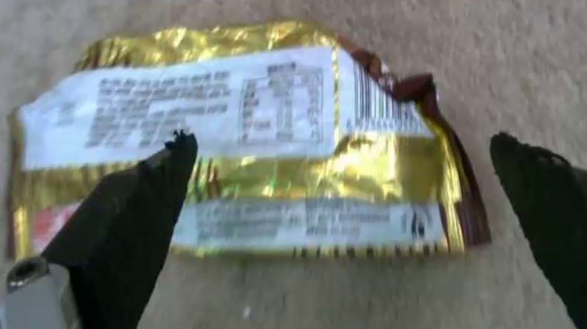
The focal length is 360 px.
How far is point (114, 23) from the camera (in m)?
0.18
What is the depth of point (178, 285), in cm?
15.7
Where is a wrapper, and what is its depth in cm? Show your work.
Pixel: (331, 157)
Endpoints: (12, 139), (457, 138)
Span in the image = √((457 − 12)² + (139 − 138)²) = 445 px
Actual span ≈ 19.3 cm
Depth = focal length × actual span / span in the image = 360 × 19.3 / 445 = 15.6 cm
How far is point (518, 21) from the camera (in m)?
0.16
